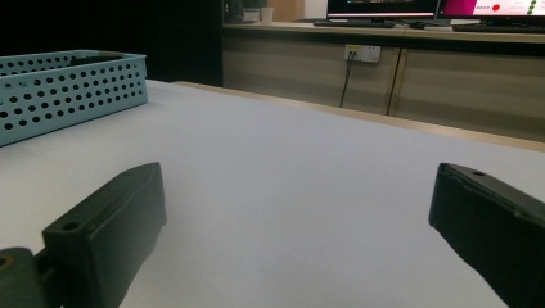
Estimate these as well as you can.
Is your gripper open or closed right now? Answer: My gripper is open, with its two fingers wide apart.
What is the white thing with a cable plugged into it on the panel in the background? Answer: A power socket
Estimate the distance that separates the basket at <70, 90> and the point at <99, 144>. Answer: The actual distance between the basket at <70, 90> and the point at <99, 144> is close to 0.11 m.
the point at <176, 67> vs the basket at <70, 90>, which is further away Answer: Comparing the point at <176, 67> with the basket at <70, 90>, the object at greater depth is the point at <176, 67>.
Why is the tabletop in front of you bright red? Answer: The tabletop isn't red; it is a pale white or light grey.
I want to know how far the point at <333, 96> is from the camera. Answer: The point at <333, 96> lies at roughly 1.55 m from the camera.
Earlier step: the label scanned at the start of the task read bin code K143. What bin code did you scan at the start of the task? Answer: K143
